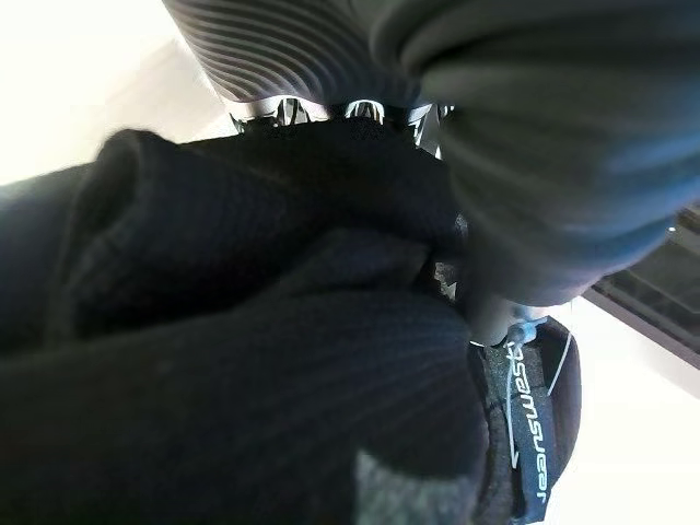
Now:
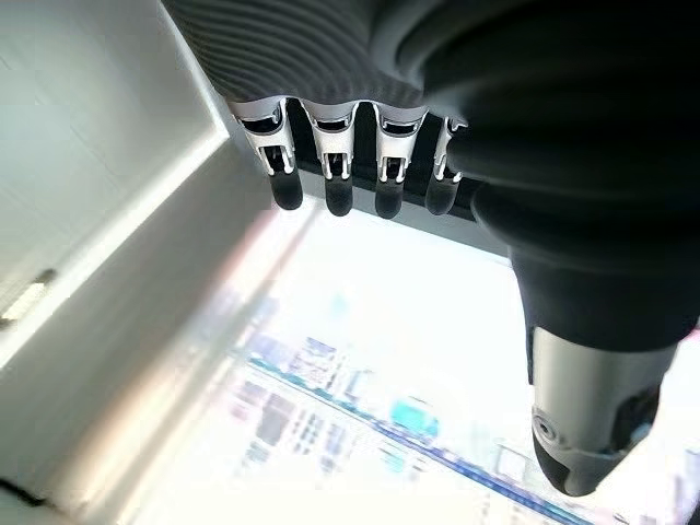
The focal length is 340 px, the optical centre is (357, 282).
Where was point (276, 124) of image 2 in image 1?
on the gripper
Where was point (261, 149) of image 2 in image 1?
moved
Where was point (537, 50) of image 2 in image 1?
on the gripper
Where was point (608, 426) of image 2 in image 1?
on the gripper
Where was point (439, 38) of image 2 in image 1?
on the gripper
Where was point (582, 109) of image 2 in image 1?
on the gripper
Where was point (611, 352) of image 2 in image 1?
on the gripper
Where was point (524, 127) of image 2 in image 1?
on the gripper
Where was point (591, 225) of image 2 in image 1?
on the gripper
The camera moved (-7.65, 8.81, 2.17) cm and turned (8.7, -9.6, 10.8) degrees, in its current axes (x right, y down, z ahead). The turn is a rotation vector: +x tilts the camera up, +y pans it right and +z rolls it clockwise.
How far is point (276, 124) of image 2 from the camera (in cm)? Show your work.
In image 1: it moves with the camera, so can't triangulate
Estimated depth ≈ 12.0 cm
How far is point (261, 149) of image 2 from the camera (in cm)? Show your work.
In image 1: it moved, so can't triangulate
Estimated depth ≈ 13.9 cm
